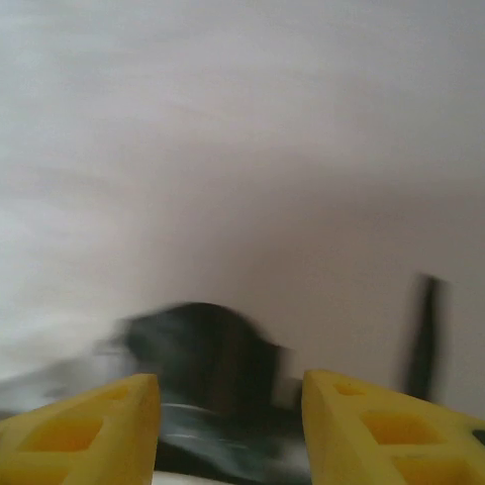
Q: what's the forward distance to the white cloth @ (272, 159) from the fingertips along the gripper's axis
A) 88 mm B) 136 mm C) 57 mm
A: C
Q: The white cloth is the target. How far do I shift sideways and vertically to align?
A) 14 mm to the right, 41 mm up B) 14 mm to the right, 41 mm down
A: A
